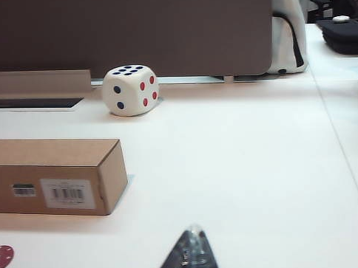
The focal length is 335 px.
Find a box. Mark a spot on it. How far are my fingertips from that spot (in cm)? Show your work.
Where the fingertips would meet: at (194, 231), depth: about 9.6 cm
Box: at (53, 176), depth: about 38.0 cm
Ahead = object depth - fingertip depth = 38.0 - 9.6 = 28.4 cm
Right of the fingertips: about -18.4 cm
Down from the fingertips: about 4.8 cm
Distance = sqrt(ahead^2 + right^2 + down^2) = sqrt(28.4^2 + (-18.4)^2 + 4.8^2) = 34.2 cm
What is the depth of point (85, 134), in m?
0.591
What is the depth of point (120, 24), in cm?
75.0
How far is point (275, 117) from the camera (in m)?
0.606
